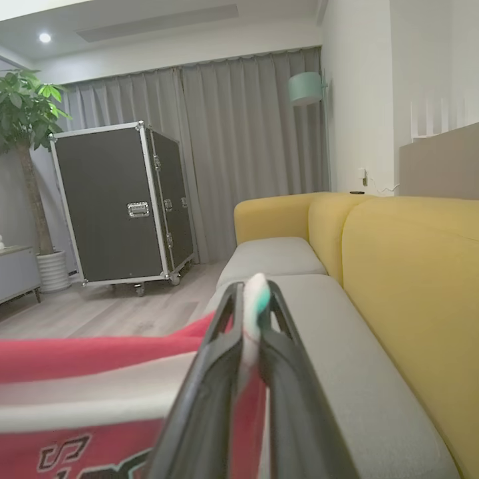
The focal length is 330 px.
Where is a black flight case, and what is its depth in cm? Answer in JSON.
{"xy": [116, 199], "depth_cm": 240.9}
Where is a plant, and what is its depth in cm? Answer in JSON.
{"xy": [12, 106], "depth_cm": 251.4}
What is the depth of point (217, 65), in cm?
319.5
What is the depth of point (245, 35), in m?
3.057
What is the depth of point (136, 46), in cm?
312.9
